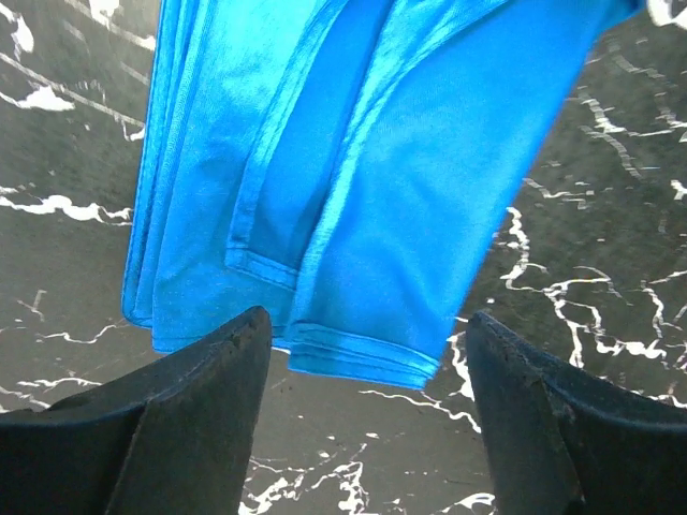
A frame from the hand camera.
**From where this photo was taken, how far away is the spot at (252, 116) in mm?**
174

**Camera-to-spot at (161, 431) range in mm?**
76

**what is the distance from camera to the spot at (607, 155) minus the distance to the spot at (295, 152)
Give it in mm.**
39

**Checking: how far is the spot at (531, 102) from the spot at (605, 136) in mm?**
57

